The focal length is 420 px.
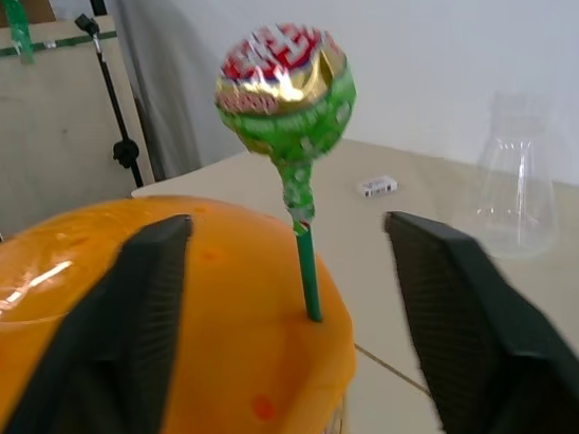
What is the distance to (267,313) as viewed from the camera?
12.1 centimetres

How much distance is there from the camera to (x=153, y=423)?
0.070m

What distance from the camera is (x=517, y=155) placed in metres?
0.412

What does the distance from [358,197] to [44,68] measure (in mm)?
724

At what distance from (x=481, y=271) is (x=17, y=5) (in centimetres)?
100.1

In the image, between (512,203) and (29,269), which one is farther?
(512,203)

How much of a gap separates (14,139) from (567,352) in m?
1.019

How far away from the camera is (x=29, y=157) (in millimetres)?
872

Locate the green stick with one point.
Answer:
(306,271)

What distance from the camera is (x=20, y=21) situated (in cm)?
78.9

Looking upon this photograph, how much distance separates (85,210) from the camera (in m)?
0.165

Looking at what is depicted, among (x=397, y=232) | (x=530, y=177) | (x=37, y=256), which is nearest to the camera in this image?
(x=397, y=232)

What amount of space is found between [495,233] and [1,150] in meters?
0.922

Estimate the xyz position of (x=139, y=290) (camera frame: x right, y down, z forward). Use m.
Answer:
(-0.024, 0.012, 0.067)

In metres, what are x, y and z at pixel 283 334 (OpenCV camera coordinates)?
(-0.002, 0.033, 0.118)

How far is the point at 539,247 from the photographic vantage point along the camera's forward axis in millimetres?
405

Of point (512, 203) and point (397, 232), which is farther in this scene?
point (512, 203)

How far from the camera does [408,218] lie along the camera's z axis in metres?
0.097
